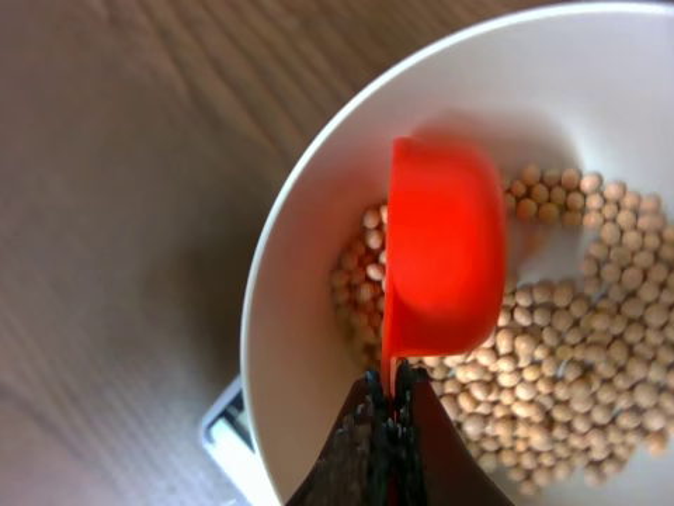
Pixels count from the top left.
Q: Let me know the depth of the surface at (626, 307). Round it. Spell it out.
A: Fifteen centimetres
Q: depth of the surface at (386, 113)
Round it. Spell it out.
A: Twelve centimetres
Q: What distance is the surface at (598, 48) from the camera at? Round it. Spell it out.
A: Eleven centimetres
